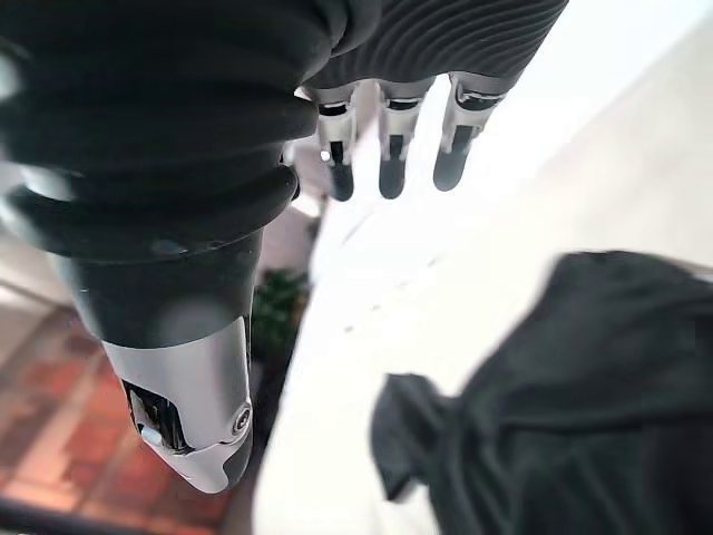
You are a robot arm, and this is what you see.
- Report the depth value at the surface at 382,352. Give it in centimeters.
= 60.4
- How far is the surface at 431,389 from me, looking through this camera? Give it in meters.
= 0.466
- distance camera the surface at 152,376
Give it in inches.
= 2.7
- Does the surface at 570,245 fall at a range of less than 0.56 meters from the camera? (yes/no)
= Yes.
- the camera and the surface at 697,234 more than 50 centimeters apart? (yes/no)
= No.
